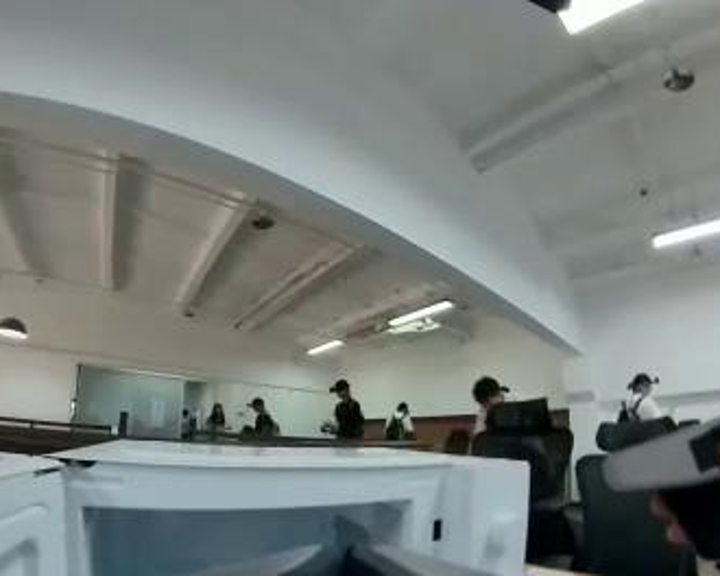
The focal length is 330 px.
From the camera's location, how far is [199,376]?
4931 mm

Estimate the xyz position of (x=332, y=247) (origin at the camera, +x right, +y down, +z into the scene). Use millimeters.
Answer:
(-349, -531, 4383)

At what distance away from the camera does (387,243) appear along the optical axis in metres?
1.98

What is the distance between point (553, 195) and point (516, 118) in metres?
1.12

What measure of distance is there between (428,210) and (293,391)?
14.129 feet

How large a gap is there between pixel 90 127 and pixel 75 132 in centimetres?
7.5

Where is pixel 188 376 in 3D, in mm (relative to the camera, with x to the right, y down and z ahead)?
(-2840, 1354, 4876)

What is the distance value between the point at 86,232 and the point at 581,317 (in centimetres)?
685.1

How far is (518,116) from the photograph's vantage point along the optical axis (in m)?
2.69

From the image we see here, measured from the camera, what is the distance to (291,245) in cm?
437.1

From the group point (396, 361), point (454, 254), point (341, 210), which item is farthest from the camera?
point (396, 361)

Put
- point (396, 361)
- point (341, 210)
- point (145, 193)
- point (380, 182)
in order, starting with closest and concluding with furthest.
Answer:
point (341, 210)
point (380, 182)
point (145, 193)
point (396, 361)

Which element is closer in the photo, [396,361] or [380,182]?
[380,182]

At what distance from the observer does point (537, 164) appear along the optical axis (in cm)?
310.4

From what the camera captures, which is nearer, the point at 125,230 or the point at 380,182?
the point at 380,182

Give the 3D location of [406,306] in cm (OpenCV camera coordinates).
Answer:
(73.0, 27.5, 515.3)

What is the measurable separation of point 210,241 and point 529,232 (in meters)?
3.83

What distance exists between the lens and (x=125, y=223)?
3.75 metres

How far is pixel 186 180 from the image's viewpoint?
312.7cm

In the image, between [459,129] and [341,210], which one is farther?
[459,129]

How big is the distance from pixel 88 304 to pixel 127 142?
480.9cm

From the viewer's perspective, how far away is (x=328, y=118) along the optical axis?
184.6 cm

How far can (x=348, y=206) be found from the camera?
170.7 cm
